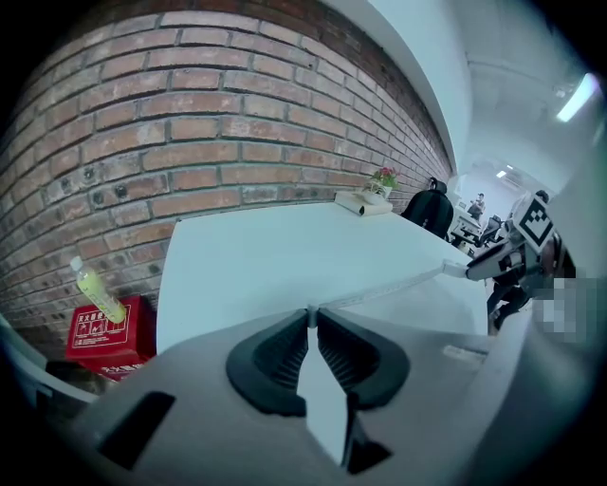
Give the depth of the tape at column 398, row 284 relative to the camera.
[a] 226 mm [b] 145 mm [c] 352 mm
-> a
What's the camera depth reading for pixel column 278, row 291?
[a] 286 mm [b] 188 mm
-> b
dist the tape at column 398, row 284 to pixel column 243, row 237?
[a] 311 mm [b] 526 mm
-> a
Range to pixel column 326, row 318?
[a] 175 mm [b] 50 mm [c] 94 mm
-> c
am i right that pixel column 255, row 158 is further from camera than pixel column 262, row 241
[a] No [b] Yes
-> b
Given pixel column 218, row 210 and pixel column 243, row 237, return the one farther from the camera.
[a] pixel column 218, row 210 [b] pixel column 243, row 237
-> a
